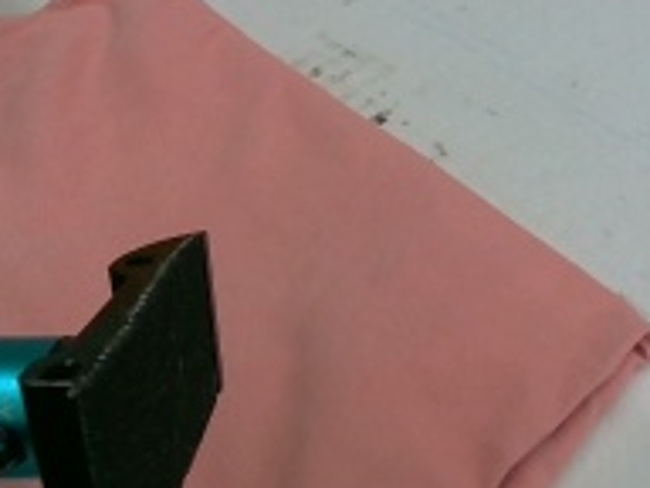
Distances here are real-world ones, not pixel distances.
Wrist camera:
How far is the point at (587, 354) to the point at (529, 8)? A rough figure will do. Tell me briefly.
About 20 cm, straight-line.
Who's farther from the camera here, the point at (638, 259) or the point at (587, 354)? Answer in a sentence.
The point at (638, 259) is further away.
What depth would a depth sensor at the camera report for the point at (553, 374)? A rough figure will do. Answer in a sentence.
Its depth is about 20 cm.
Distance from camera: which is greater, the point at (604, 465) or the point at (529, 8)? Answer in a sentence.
The point at (529, 8) is more distant.
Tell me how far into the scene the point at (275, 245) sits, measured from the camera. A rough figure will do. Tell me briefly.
About 26 cm.
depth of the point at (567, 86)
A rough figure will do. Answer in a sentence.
The camera is 30 cm from the point at (567, 86).
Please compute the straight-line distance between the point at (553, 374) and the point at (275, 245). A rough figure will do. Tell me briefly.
~11 cm
